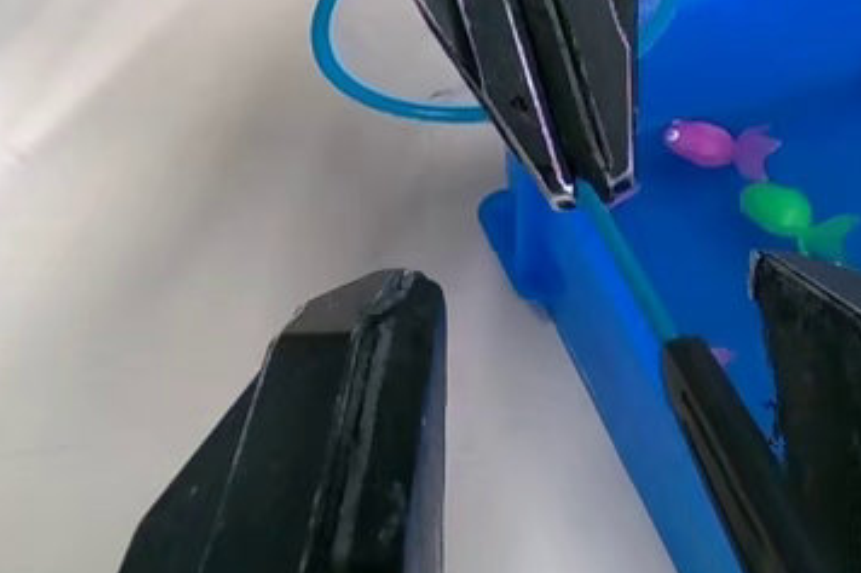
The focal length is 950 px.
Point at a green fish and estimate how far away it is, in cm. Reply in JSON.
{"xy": [775, 206], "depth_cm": 27.4}
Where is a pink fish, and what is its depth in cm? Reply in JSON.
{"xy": [700, 141], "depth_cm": 28.6}
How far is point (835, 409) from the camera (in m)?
0.077
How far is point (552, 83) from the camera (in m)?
0.127
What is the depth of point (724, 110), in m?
0.298
